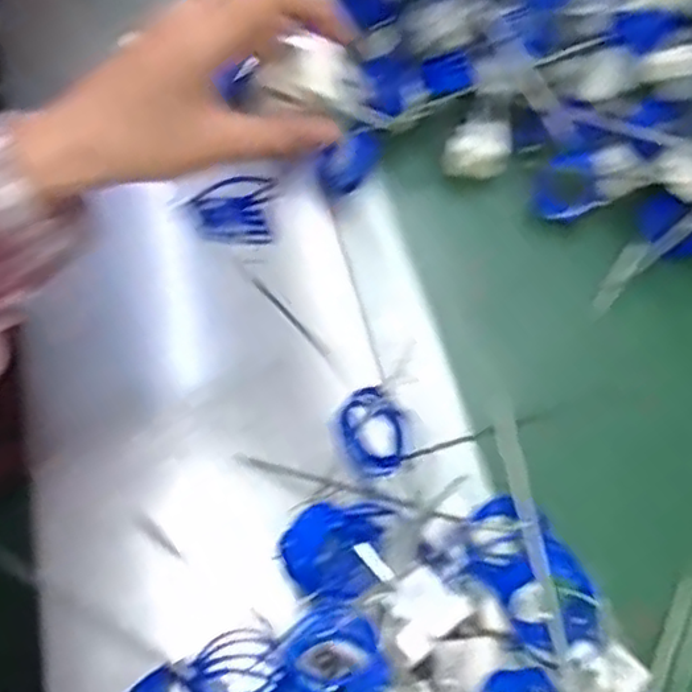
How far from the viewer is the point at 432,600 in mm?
392

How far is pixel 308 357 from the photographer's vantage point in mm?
703

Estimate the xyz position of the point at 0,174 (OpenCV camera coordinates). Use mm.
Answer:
(-138, -68, 300)

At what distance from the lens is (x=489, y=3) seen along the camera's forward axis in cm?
59.2

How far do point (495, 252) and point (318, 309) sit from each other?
169 millimetres

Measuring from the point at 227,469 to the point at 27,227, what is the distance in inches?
17.05

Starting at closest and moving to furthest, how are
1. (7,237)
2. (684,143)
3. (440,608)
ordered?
1. (7,237)
2. (440,608)
3. (684,143)

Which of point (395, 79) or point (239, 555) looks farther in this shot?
point (239, 555)

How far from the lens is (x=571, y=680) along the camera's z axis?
42.3 centimetres

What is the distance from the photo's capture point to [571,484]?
0.60 metres

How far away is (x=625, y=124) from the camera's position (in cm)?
57.7

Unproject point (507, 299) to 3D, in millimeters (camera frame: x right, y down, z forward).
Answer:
(115, -36, 587)

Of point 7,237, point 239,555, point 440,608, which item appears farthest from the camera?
point 239,555

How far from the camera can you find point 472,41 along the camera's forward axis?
23.63 inches

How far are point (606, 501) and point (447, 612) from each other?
0.25 meters

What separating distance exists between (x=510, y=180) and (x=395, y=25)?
0.474ft

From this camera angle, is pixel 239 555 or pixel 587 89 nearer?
pixel 587 89

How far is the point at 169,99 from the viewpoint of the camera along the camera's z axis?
0.30 m

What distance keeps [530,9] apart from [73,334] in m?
0.43

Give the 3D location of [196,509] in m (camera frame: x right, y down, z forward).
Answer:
(-0.135, 0.143, 0.709)

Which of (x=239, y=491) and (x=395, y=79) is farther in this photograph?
(x=239, y=491)

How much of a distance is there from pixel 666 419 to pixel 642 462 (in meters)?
0.04

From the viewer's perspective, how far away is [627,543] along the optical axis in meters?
0.60
